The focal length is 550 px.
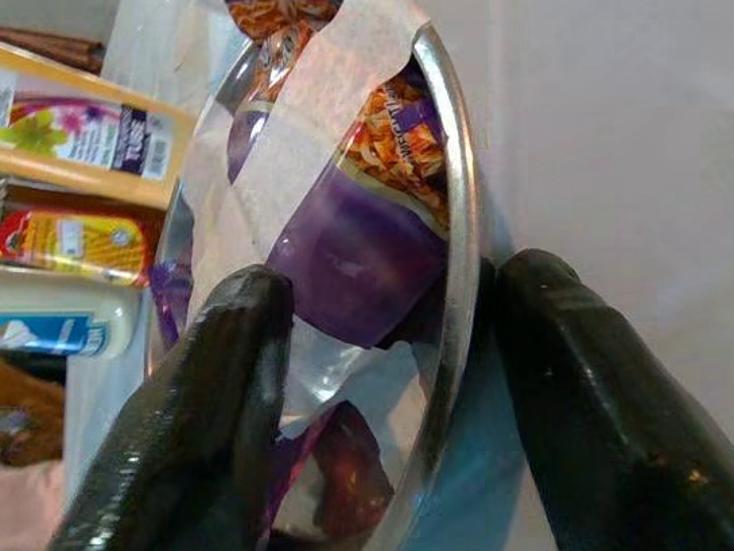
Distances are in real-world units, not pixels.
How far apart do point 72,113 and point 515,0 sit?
195 mm

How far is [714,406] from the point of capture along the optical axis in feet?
0.25

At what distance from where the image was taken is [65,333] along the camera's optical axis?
0.32m

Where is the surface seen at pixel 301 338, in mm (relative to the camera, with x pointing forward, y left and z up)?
(124, 15, -14)

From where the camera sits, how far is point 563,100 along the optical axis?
0.10 m

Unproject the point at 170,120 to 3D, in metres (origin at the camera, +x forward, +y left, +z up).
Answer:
(0.252, 0.095, 0.074)

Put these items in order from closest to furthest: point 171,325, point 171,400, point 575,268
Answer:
point 171,400 → point 575,268 → point 171,325

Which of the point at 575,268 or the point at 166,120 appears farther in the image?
the point at 166,120

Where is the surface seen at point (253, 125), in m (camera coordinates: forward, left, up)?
(0.151, 0.033, 0.043)

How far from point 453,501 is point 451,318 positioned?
0.124ft

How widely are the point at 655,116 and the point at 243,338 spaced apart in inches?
3.03

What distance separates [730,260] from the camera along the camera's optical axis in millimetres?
78

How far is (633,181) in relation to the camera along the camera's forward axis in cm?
9.1

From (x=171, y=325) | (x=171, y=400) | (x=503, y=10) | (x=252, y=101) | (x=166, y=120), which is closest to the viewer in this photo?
(x=171, y=400)

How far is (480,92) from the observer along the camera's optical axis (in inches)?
4.91

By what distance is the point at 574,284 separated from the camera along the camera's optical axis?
0.290 ft

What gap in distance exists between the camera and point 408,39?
0.11 m

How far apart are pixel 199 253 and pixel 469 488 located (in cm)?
11.6

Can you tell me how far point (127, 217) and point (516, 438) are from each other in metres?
0.25

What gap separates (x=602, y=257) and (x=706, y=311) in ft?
0.06

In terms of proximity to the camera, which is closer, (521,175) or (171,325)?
(521,175)

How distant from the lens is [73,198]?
26.8 centimetres

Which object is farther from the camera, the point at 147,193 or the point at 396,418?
the point at 147,193
